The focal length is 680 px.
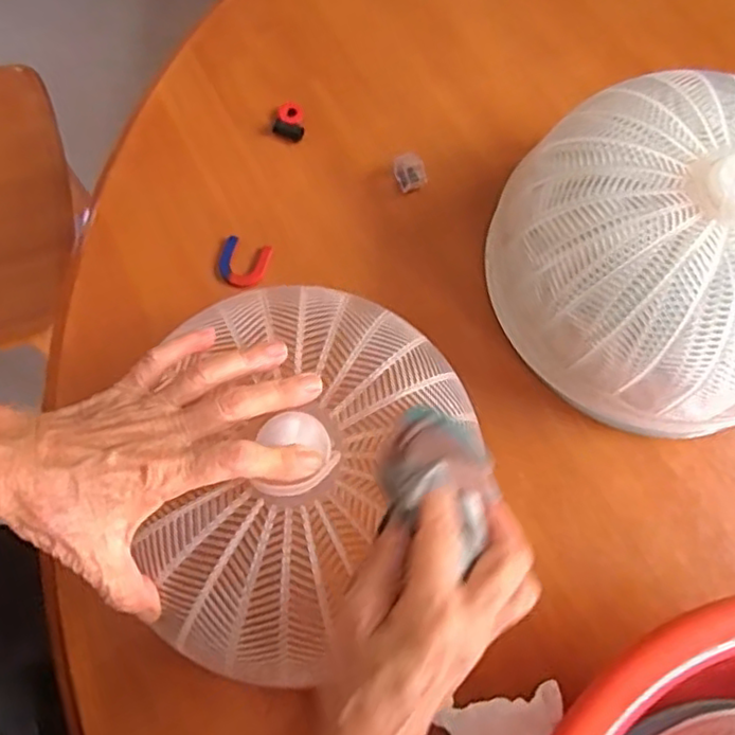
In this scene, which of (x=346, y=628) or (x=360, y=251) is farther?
(x=360, y=251)

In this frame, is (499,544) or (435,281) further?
(435,281)

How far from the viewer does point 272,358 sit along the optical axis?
381 millimetres

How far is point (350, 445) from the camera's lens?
38.3 centimetres

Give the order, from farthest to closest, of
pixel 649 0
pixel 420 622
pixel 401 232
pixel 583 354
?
pixel 649 0, pixel 401 232, pixel 583 354, pixel 420 622

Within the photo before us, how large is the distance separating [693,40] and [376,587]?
0.59 meters

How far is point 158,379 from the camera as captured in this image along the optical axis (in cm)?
37.2

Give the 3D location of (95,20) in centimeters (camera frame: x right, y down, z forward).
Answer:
(-71.8, -91.1, 165.3)

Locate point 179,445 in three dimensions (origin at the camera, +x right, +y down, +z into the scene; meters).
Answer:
(-0.095, 0.037, 0.348)

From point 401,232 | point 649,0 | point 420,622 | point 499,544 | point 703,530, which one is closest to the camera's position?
point 420,622

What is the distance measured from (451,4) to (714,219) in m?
0.35

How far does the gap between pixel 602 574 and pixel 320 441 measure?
0.23 m

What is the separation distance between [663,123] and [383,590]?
31.7cm

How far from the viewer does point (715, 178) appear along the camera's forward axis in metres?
0.39

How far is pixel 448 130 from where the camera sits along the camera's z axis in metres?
0.57

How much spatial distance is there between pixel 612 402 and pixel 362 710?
26.4cm

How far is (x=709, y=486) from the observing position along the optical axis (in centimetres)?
50.0

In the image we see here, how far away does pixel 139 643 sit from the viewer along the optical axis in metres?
0.48

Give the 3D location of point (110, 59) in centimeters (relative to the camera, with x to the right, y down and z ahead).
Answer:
(-69.7, -83.1, 171.6)

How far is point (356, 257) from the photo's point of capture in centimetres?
53.1

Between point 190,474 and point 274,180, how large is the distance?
288 mm

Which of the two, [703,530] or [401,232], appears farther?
[401,232]

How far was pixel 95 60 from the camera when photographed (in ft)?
5.65
